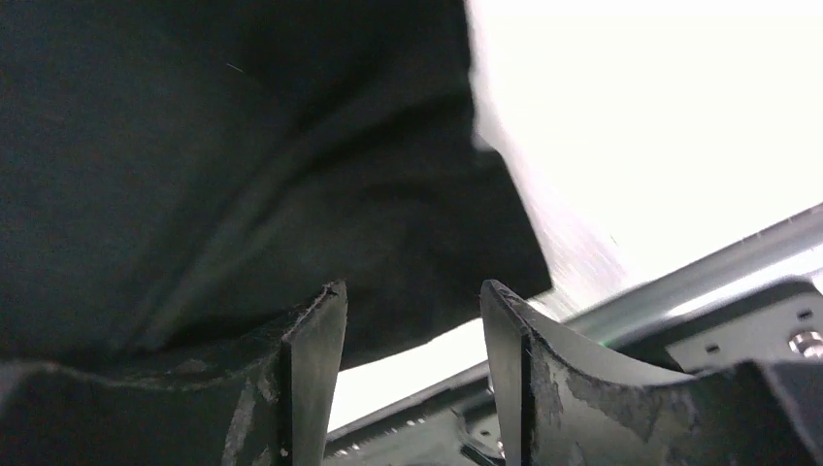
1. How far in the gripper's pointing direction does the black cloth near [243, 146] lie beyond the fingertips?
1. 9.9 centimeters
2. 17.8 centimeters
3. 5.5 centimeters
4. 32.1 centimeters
3. 5.5 centimeters
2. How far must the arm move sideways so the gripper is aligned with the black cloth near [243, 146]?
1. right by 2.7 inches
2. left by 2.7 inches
2. left by 2.7 inches
